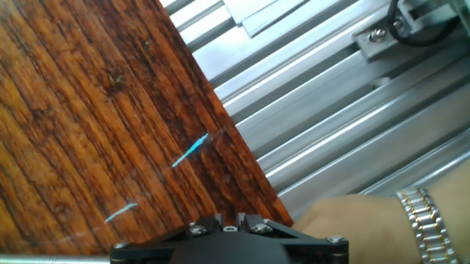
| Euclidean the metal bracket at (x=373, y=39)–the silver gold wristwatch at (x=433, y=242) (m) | 0.178 |
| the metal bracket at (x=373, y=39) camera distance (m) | 0.304 |
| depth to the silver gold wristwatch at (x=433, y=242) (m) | 0.219 |
